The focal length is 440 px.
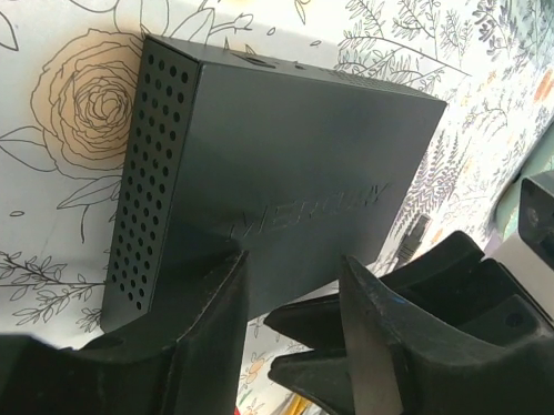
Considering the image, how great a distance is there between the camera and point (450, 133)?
1.047 feet

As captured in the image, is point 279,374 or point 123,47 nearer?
point 123,47

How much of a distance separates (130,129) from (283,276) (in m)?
0.09

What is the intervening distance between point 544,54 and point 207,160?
1.390ft

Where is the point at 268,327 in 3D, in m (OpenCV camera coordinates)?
(-0.005, 0.070, 0.253)

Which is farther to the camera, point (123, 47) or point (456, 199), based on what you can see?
point (456, 199)

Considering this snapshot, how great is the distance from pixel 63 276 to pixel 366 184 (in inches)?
4.99

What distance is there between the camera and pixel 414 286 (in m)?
0.23

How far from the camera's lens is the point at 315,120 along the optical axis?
0.472ft

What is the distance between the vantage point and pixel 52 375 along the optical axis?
0.127 feet

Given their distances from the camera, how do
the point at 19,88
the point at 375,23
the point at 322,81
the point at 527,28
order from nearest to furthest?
the point at 19,88 < the point at 322,81 < the point at 375,23 < the point at 527,28

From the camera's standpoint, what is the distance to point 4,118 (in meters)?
0.10

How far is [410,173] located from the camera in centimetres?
22.9

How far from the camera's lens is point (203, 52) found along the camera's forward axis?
0.11 meters

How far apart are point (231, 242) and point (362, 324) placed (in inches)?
2.38

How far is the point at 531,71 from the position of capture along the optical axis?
15.82 inches

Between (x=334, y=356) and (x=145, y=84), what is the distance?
0.468 feet

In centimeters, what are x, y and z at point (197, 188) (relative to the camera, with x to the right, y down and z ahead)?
(-2.1, -0.5, 11.9)

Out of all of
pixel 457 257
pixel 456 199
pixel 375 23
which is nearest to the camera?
pixel 375 23

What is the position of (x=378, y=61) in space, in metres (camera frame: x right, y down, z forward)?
(0.047, -0.068, 0.200)

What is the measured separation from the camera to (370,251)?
0.24 metres

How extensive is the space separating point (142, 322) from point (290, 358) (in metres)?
0.12

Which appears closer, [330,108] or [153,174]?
[153,174]
